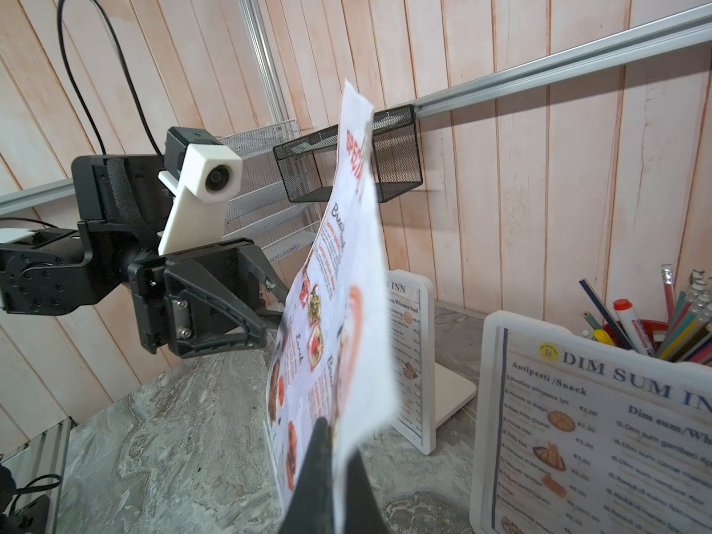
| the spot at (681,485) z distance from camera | 19.5cm |
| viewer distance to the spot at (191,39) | 67.5cm |
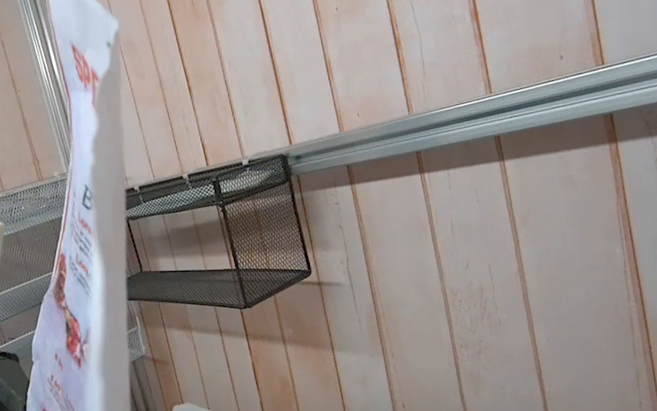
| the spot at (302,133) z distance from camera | 64.7cm |
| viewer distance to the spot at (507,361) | 59.5cm |
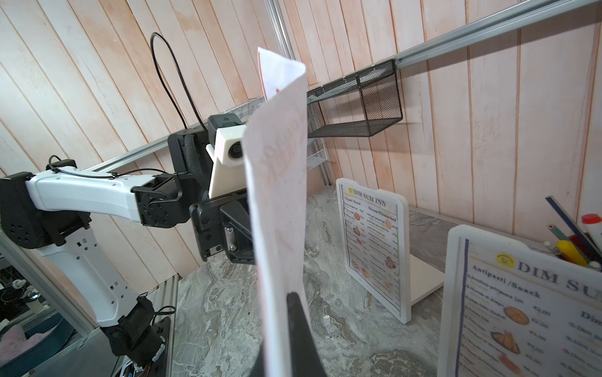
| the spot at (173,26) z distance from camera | 65.1cm |
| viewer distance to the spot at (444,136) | 51.6cm |
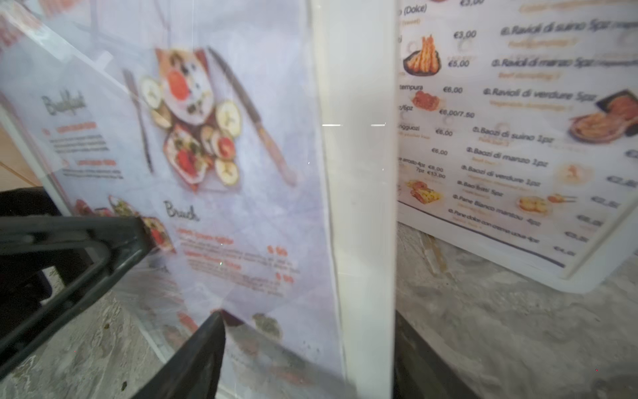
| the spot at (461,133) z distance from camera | 13.4cm |
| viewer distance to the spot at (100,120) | 8.2cm |
